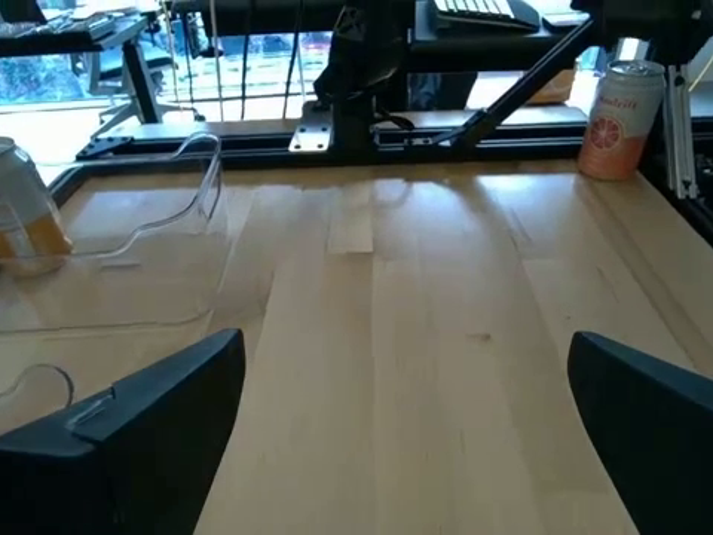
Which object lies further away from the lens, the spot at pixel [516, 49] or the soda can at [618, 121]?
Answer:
spot at pixel [516, 49]
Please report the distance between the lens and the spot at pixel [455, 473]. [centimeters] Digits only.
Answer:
29.2
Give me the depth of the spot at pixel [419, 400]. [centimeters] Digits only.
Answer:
33.4
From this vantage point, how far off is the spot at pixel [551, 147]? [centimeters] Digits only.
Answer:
60.3
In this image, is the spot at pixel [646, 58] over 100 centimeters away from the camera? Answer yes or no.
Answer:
No.
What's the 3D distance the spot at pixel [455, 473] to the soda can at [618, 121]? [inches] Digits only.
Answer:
16.1
